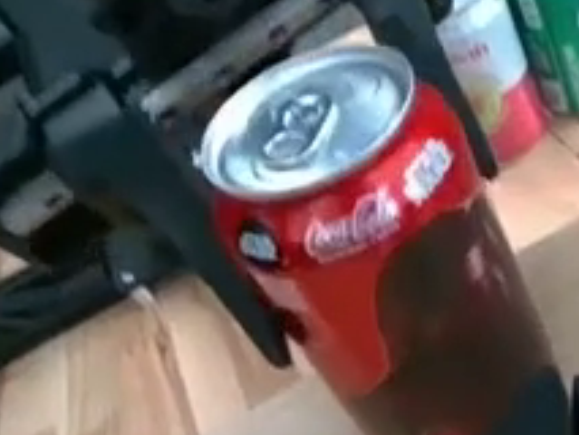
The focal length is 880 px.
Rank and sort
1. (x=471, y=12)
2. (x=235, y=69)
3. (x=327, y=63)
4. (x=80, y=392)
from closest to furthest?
(x=327, y=63) → (x=235, y=69) → (x=471, y=12) → (x=80, y=392)

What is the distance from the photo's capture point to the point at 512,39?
0.54m

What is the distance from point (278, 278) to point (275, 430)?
116 millimetres

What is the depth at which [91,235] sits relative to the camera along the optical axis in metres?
0.28

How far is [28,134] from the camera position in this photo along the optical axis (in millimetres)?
248

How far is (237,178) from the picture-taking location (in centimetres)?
22.0

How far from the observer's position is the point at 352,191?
0.20 meters

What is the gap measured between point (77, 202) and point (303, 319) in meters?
0.07

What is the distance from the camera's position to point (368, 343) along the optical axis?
0.23m

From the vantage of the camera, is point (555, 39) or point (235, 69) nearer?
point (235, 69)

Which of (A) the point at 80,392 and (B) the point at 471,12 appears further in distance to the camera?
(A) the point at 80,392

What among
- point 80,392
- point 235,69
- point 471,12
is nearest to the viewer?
point 235,69

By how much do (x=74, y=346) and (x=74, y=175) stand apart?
0.44 metres

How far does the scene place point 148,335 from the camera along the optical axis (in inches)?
24.85

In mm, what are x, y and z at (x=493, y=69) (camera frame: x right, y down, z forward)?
(127, -93, 542)

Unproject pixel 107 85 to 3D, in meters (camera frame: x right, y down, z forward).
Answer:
(-0.047, -0.035, 0.256)

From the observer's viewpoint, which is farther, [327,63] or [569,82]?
[569,82]

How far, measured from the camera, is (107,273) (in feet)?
2.21

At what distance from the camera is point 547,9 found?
1.751ft

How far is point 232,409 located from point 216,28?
328 millimetres

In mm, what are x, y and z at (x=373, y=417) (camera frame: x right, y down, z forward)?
(24, 57, 253)

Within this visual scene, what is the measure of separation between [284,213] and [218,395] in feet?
1.21

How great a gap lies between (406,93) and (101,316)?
49.4 cm
